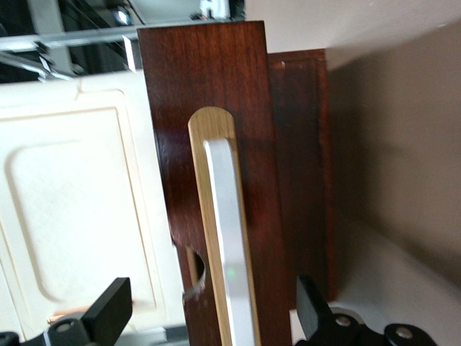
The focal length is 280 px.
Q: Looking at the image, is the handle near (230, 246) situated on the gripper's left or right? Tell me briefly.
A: Right for the handle near (230, 246).
